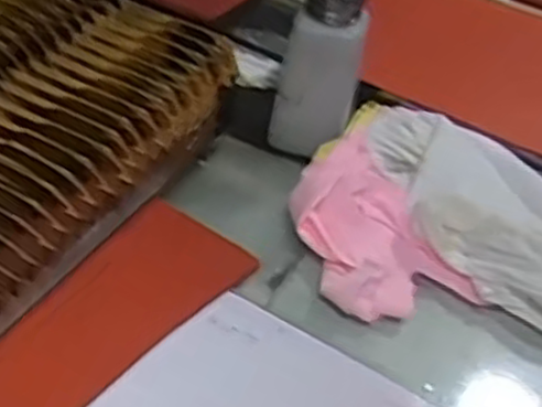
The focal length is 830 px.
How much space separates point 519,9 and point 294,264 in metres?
0.373

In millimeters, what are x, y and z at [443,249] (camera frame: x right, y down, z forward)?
(110, 30, 549)

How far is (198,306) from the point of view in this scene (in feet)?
1.678

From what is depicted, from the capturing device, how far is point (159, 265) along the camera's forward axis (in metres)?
0.510

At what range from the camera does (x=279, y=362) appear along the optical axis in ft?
1.567

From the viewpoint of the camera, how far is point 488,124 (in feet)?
2.598

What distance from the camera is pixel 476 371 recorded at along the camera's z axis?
505 mm

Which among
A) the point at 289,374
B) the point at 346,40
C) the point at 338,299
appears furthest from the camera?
the point at 346,40

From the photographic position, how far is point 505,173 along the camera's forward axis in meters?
0.603

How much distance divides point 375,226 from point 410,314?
6.9 centimetres

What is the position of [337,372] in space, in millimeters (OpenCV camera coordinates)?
(38, 96, 475)

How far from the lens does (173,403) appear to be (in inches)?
17.47

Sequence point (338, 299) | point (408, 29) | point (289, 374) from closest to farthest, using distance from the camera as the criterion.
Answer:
1. point (289, 374)
2. point (338, 299)
3. point (408, 29)

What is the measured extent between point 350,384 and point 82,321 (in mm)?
158

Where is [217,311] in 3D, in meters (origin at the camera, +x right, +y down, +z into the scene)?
(-0.032, 0.065, 0.501)

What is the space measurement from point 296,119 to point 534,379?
0.242 metres

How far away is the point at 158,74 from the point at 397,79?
331 millimetres

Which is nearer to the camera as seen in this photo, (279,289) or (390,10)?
(279,289)

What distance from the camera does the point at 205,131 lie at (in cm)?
60.2

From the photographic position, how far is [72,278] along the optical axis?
480 mm

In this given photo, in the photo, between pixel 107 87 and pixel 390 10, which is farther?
pixel 390 10

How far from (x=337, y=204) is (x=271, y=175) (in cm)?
8.1
